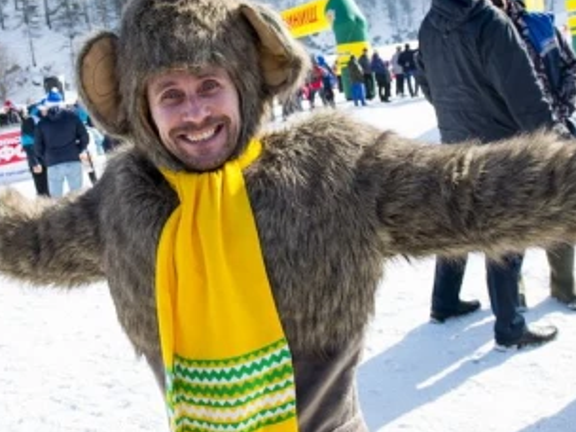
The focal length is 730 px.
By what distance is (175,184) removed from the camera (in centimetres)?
157

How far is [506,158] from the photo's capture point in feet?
4.82

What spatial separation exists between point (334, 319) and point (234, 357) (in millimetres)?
224

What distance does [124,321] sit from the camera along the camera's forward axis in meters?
1.67

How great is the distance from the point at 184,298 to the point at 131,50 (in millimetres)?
537

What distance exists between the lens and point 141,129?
1.56 meters

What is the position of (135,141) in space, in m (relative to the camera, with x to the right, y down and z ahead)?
(-0.34, -0.17, 1.60)

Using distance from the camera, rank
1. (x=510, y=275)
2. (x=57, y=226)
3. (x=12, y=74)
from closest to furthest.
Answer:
(x=57, y=226) < (x=510, y=275) < (x=12, y=74)

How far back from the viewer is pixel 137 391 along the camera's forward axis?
375 centimetres

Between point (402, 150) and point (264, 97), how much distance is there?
325mm

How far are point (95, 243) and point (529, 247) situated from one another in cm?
99

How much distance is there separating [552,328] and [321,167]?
8.49 feet

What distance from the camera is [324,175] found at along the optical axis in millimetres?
1517

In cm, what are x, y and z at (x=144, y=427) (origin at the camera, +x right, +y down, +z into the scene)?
(-66, 97, 333)

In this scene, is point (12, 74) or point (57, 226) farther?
point (12, 74)

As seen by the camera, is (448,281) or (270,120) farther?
(448,281)

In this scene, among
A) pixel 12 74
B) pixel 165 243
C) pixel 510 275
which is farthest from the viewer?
pixel 12 74

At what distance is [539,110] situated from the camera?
332 centimetres

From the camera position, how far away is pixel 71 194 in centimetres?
187

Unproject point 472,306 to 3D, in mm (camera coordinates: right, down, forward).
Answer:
(1036, 507, 4224)

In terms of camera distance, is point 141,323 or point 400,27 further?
point 400,27

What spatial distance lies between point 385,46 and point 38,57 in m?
26.0

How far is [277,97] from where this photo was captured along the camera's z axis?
1660 mm
